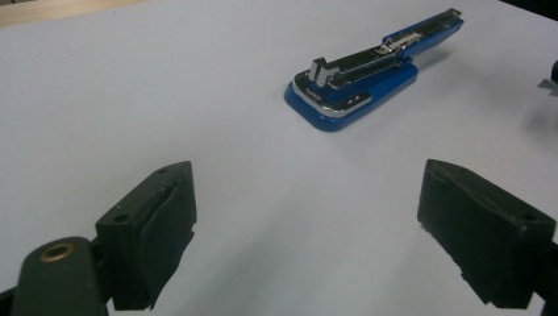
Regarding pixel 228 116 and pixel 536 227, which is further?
pixel 228 116

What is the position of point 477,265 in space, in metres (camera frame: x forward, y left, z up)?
(0.072, -0.050, -0.027)

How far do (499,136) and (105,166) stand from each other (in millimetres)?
299

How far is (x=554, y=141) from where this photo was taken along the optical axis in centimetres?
24.2

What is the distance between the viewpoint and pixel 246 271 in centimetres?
14.4

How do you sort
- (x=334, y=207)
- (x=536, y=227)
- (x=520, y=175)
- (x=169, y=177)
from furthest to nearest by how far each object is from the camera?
(x=520, y=175), (x=334, y=207), (x=169, y=177), (x=536, y=227)

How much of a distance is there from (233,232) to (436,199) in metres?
0.105

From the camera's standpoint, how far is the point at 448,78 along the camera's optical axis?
11.28 inches

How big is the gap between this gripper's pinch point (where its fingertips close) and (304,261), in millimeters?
60

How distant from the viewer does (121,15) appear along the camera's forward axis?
0.288 metres

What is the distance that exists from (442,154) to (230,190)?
16.0cm

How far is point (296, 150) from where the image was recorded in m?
0.200

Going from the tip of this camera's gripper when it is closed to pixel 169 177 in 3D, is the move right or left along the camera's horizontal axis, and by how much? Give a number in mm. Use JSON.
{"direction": "left", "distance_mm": 42}

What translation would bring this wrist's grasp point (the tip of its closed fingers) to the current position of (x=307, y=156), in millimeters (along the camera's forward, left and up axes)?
(85, -10, 9)

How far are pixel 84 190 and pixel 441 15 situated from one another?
350mm

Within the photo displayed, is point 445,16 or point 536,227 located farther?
point 445,16

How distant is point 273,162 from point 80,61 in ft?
0.605

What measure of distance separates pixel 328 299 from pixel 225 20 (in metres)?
0.286

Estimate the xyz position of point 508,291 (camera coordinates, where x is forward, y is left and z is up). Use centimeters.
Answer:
(6.6, -5.3, -3.1)

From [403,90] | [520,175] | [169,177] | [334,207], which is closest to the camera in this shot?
[169,177]

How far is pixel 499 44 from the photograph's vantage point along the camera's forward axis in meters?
0.354

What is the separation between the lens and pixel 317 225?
0.165 m

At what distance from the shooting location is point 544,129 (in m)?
0.251

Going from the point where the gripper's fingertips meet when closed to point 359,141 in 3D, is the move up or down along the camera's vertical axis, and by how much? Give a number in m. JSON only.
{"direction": "up", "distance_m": 0.020}

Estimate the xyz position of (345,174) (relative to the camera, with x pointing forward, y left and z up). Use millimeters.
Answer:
(192, -44, -11)

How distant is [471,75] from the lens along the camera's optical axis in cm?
29.6
